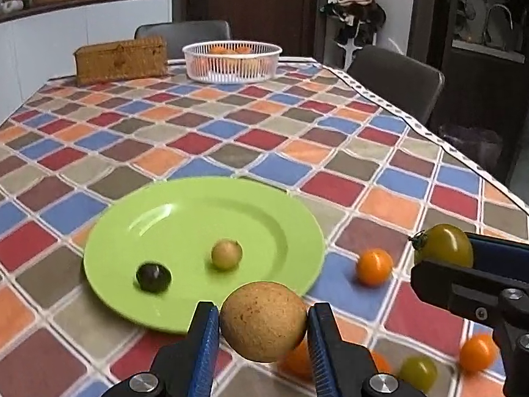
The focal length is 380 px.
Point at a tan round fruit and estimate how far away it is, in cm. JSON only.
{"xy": [264, 320], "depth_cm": 11.2}
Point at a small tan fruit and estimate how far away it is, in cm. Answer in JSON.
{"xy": [226, 255], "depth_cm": 31.4}
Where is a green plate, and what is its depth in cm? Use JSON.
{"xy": [261, 209], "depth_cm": 39.2}
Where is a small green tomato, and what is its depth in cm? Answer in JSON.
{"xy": [418, 369], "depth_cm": 22.3}
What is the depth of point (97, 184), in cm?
45.2
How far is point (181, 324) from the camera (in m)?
0.256
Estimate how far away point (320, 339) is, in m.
0.098
